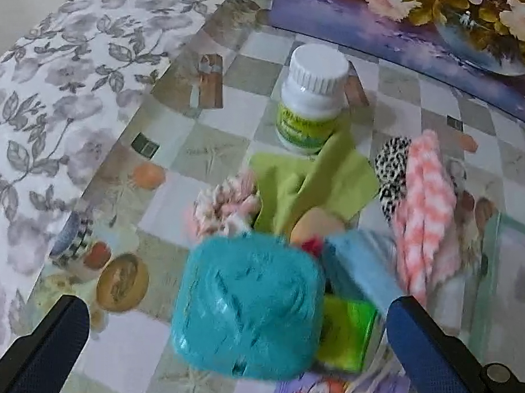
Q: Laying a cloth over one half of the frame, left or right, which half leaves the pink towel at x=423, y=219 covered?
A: right
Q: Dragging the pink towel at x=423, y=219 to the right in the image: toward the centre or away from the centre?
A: away from the centre
